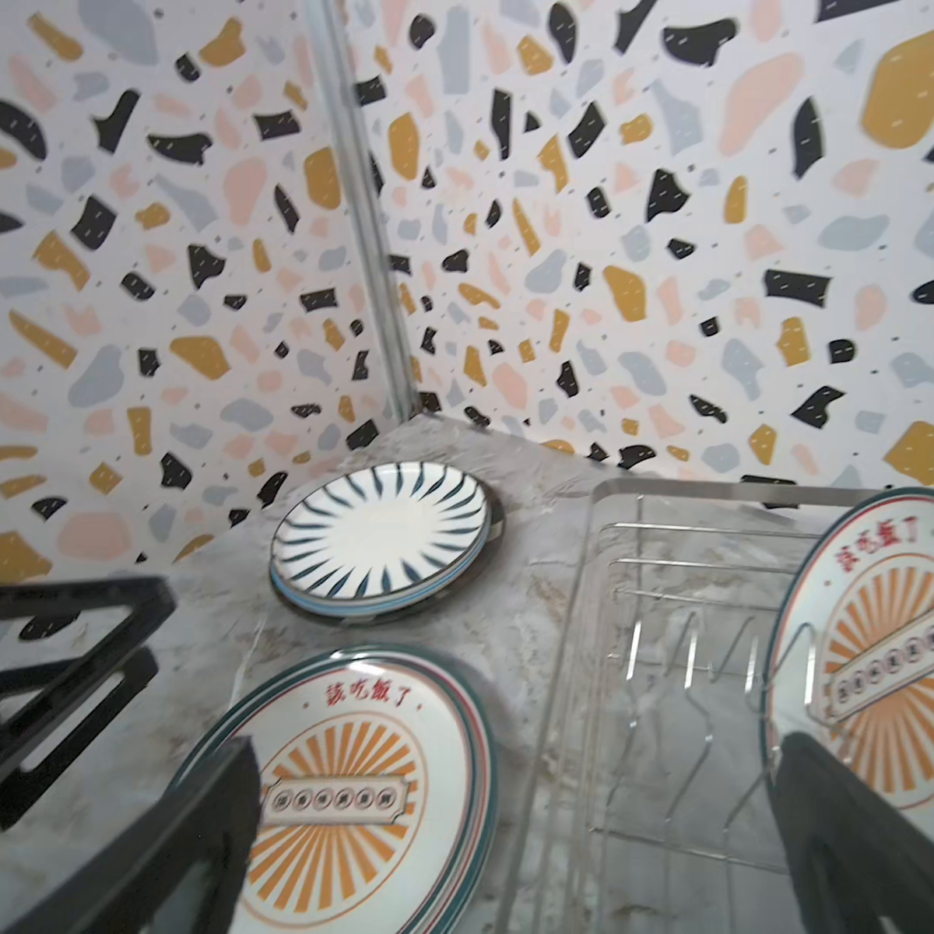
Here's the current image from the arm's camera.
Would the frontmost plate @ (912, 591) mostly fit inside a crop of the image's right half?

yes

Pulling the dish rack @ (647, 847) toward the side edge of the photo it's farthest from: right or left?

left

